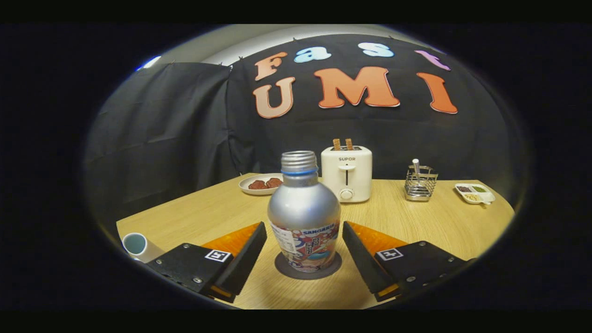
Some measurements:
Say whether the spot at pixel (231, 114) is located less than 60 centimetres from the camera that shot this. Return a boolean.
False
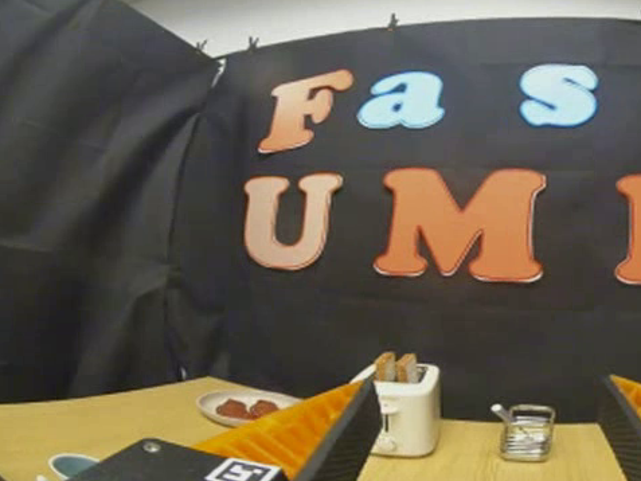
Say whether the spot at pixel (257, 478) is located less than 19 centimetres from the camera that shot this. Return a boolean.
True
